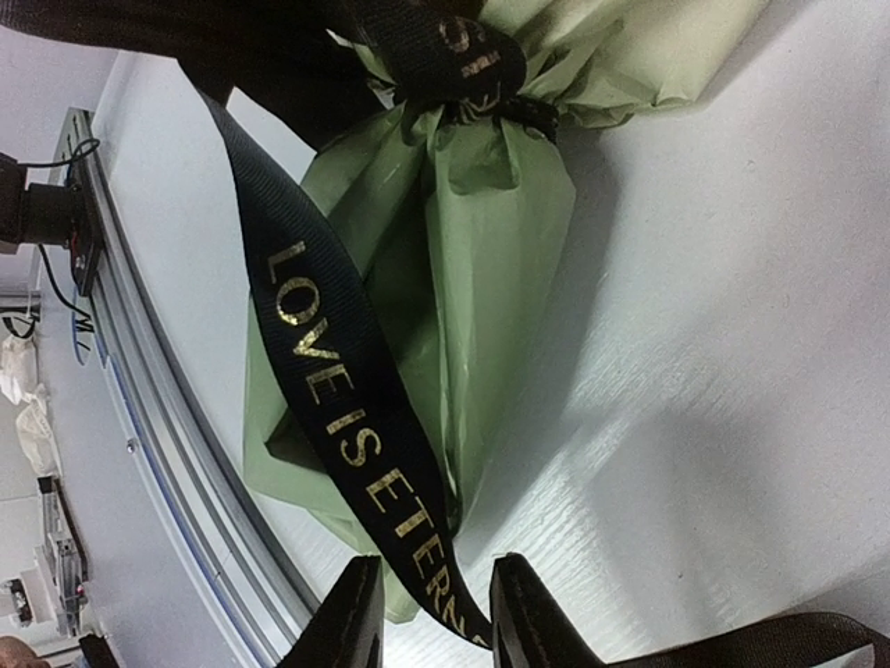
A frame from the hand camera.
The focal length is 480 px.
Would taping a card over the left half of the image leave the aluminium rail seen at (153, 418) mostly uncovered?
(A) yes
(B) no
B
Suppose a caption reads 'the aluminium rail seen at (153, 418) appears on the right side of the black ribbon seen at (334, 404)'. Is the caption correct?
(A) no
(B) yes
A
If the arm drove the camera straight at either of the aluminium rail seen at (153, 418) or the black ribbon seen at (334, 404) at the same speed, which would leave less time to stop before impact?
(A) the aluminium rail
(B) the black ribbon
B
